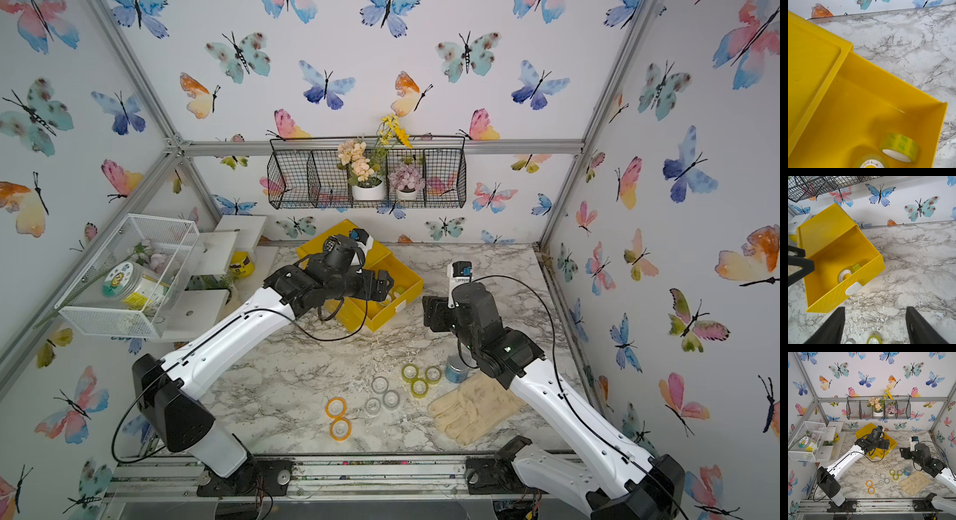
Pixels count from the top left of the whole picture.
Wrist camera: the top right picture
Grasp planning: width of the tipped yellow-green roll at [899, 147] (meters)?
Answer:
Approximately 0.029 meters.
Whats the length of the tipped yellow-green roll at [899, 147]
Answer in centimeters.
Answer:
Maybe 4.2 centimeters.
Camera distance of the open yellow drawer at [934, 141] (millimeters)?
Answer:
About 182 millimeters.
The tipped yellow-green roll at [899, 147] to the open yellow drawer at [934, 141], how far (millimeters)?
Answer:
38 millimeters
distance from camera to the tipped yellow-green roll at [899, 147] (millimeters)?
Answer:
The depth is 186 millimeters.
